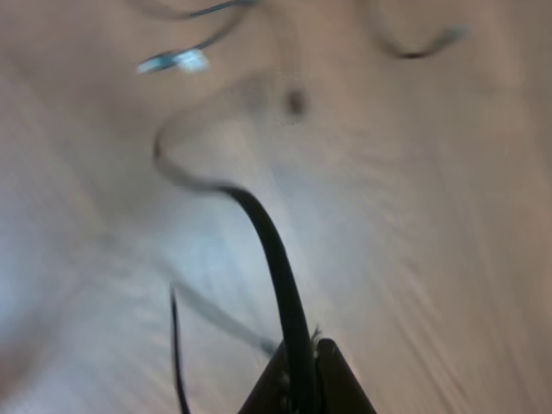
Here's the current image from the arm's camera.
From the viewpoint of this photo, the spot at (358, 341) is 47.1 cm away.
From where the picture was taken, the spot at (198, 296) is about 41.7 cm away.
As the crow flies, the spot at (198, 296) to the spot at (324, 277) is 13.7 cm.
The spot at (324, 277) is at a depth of 45.4 cm.
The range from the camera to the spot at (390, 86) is 46.2 cm.
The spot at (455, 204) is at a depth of 49.7 cm.
